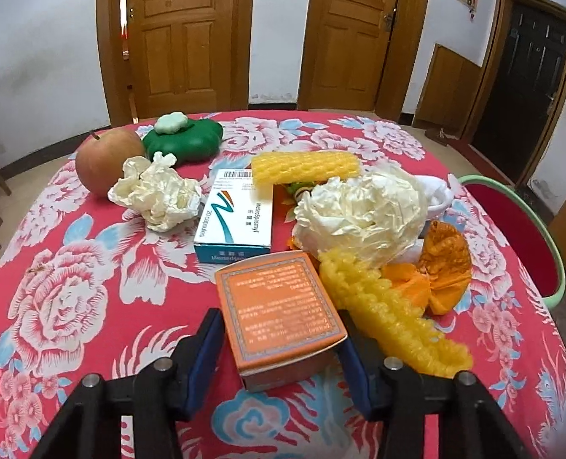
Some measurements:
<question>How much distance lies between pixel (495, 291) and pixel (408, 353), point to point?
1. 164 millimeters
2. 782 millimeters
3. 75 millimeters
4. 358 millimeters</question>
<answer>1</answer>
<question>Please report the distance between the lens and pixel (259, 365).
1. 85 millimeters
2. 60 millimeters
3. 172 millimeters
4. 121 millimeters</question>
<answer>1</answer>
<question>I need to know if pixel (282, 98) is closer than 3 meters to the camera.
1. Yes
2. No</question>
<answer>1</answer>
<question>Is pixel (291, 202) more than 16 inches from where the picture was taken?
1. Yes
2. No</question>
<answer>2</answer>
